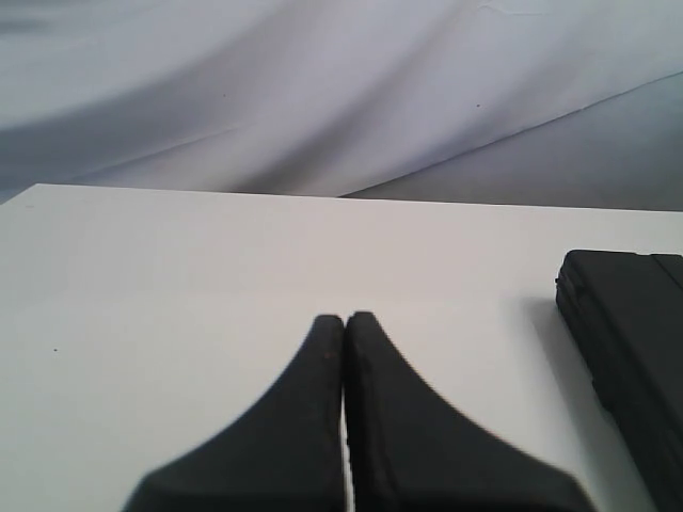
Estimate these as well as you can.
Between point (360, 165) and point (270, 413), the one that lies farther from the camera is point (360, 165).
Between point (85, 369) and point (414, 456), the one that lies farther from the camera is point (85, 369).
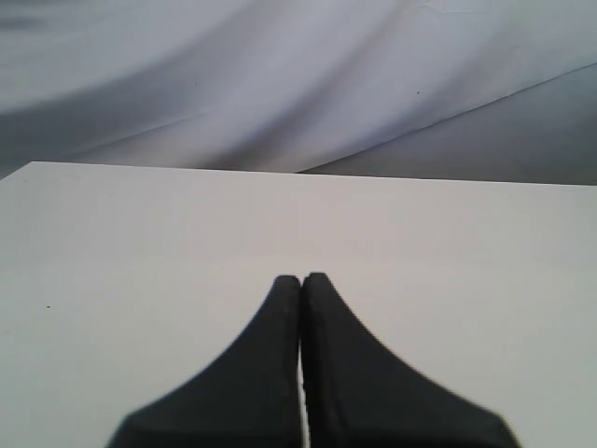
Between point (412, 229) and point (249, 332), the one that lies farther from the camera is point (412, 229).
Between point (525, 114) and point (520, 259), the one that lies farther from the camera is point (525, 114).
